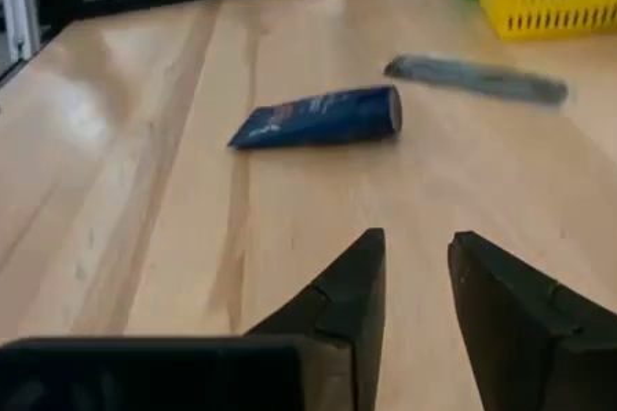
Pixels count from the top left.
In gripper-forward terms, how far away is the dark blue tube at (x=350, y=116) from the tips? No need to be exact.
around 15 centimeters
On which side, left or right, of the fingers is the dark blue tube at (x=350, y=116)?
left
